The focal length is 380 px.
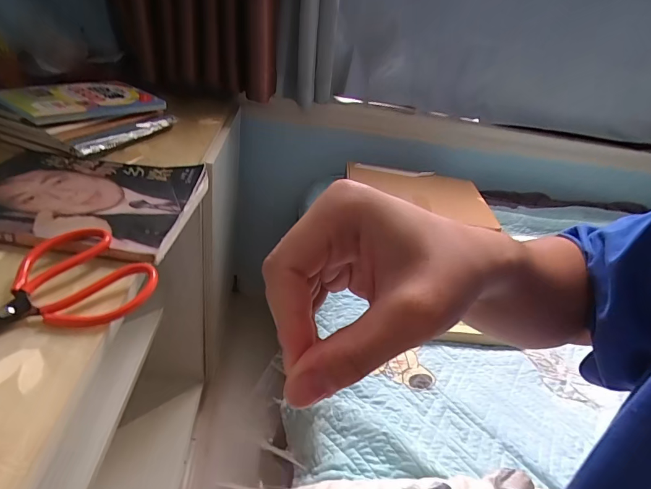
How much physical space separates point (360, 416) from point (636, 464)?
0.34 metres

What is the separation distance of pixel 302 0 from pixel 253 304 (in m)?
1.03

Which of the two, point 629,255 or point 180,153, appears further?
point 180,153

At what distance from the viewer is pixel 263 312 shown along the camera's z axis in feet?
4.62

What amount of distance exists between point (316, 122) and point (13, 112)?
0.69 metres

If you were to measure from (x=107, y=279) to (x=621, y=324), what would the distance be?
408mm

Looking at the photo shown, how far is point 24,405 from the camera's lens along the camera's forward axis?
0.25 m

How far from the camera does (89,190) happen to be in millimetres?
449

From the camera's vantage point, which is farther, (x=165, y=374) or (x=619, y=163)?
(x=619, y=163)

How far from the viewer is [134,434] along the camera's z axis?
0.81 metres

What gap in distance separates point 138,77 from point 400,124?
0.71m

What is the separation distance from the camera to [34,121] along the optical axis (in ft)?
1.66

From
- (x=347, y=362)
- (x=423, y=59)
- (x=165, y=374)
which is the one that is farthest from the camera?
(x=423, y=59)

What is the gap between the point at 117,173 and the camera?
495mm

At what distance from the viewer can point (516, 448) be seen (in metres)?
0.53

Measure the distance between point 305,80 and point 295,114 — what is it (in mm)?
126

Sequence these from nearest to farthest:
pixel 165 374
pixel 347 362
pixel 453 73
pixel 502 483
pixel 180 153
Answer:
pixel 347 362, pixel 502 483, pixel 180 153, pixel 165 374, pixel 453 73

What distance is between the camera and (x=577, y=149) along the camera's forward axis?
1242 millimetres

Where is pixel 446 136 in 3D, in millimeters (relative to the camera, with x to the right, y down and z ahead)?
(367, -330, 1163)

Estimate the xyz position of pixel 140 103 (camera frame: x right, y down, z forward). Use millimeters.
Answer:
(-319, -242, 640)

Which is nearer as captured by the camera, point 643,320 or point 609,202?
point 643,320

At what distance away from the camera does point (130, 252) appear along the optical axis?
0.37 meters

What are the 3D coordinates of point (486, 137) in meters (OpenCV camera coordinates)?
(0.498, -0.332, 1.182)
